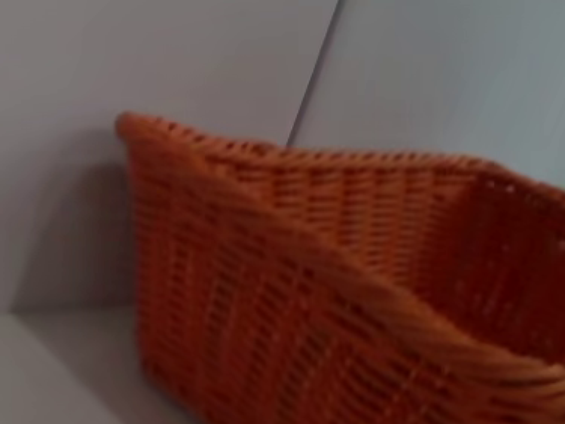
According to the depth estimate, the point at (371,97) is 48.6 centimeters from the camera.
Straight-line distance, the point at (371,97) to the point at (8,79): 21.2 centimeters.
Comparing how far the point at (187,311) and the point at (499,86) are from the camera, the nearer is the point at (187,311).
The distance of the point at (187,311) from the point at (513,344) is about 25.2 centimeters.
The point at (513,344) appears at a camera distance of 51.6 centimeters.
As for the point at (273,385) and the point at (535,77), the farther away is the point at (535,77).
